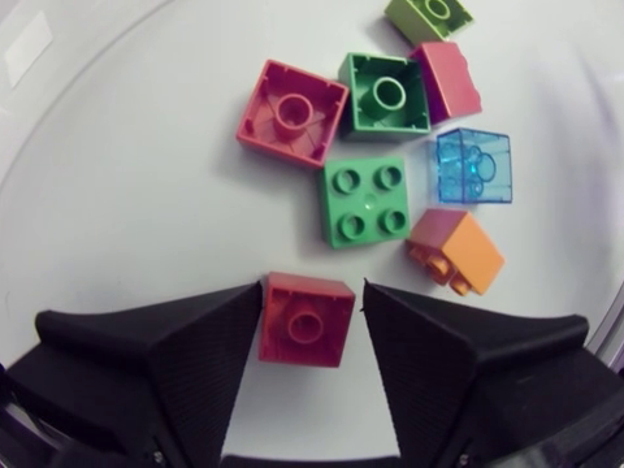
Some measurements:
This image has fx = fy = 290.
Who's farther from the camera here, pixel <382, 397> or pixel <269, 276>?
pixel <382, 397>
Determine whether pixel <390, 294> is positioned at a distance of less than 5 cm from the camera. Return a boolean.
false
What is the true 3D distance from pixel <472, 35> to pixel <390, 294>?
15.4 cm
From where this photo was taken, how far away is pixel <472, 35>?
12.3 cm
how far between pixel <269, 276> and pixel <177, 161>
6.1 cm
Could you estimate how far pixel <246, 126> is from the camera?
9.8 cm
